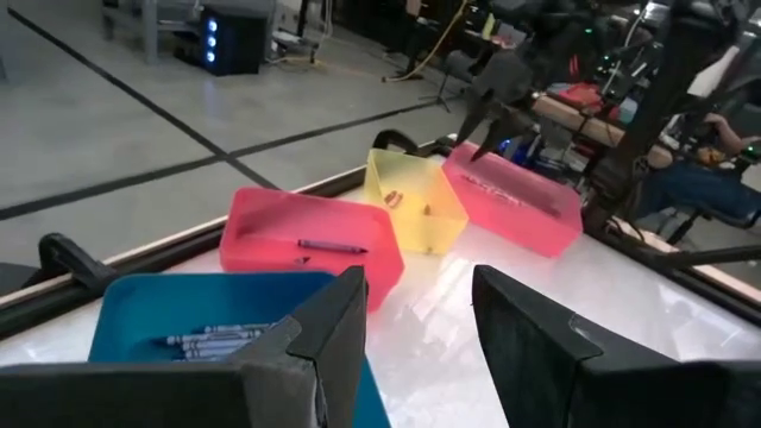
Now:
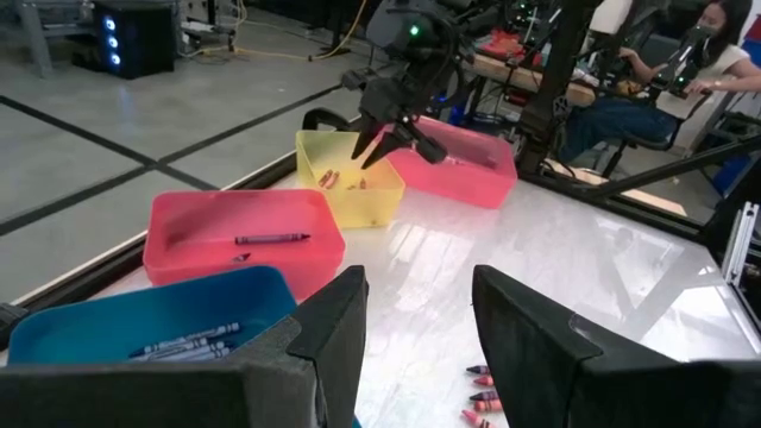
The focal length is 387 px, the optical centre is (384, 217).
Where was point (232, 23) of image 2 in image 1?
[318, 37]
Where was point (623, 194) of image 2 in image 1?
[695, 268]
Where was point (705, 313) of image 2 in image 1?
out of view
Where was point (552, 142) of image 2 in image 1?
[624, 200]
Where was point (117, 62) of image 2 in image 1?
[211, 59]
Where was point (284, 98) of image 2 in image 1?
[353, 113]
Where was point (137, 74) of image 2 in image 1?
[226, 72]
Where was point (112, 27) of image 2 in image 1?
[213, 29]
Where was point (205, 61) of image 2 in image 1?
[286, 68]
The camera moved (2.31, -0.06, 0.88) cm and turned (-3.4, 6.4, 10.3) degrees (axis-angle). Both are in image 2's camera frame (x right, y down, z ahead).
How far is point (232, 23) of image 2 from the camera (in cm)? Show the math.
In image 1: (318, 37)
Lens distortion: small
With the camera's turn undone = (318, 37) rotated by (3.4, -6.4, -10.3) degrees = (234, 22)
Parallax in x = 234 - 232 = 2 px, too small to triangulate
Estimated depth ≈ 352.3 cm
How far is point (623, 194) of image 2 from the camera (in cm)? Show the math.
In image 1: (695, 268)
Lens distortion: small
With the camera's turn undone = (695, 268) rotated by (3.4, -6.4, -10.3) degrees = (631, 194)
Parallax in x = 631 - 623 = 8 px, too small to triangulate
Estimated depth ≈ 79.4 cm
